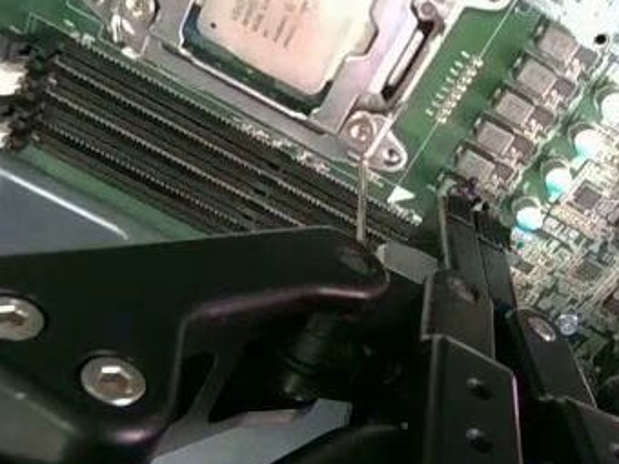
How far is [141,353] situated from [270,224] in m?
0.16

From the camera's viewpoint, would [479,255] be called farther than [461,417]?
Yes

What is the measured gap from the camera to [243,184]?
0.23 m

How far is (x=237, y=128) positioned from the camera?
0.740ft

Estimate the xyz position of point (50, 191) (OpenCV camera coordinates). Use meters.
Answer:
(-0.081, -0.012, 0.241)

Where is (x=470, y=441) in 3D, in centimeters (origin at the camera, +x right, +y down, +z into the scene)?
(1.9, 2.4, 8.1)

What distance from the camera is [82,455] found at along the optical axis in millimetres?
68

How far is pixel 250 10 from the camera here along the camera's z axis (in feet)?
0.66

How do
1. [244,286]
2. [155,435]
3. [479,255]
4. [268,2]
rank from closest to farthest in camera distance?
[155,435] → [244,286] → [479,255] → [268,2]

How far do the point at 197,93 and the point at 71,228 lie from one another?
0.06 m

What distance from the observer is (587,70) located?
0.645 ft

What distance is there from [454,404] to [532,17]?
14.2 centimetres

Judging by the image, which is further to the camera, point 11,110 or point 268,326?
point 11,110

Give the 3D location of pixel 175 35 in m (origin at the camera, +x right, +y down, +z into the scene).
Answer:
(-0.036, -0.054, 0.208)

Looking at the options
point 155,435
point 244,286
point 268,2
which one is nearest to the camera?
point 155,435

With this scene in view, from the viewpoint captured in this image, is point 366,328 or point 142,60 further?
point 142,60

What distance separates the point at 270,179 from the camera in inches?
9.03

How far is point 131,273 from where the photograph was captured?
8.8cm

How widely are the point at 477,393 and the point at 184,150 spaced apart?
158 millimetres

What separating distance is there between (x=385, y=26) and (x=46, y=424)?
0.505 feet

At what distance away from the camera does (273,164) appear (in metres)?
0.23

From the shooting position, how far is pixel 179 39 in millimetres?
208
